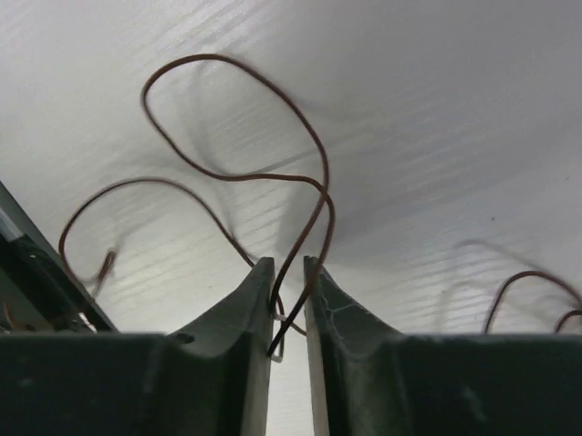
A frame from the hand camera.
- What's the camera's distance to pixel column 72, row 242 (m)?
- 0.182 metres.
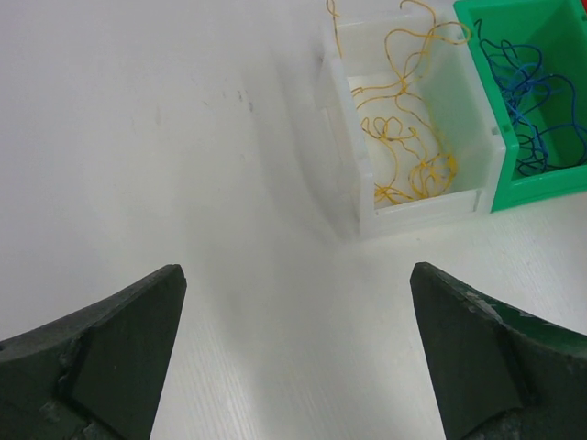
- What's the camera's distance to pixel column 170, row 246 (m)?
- 0.347 metres.
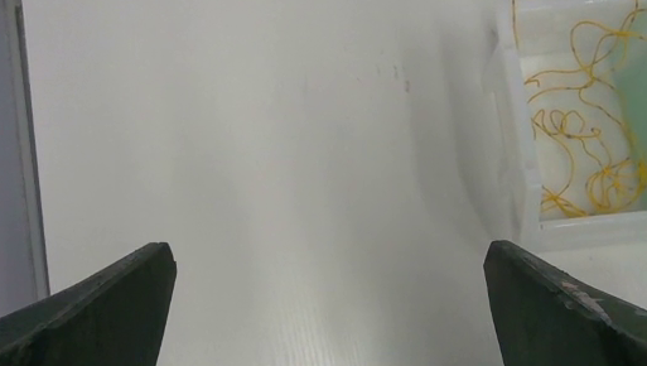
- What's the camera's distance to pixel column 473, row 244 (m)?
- 0.432 metres.
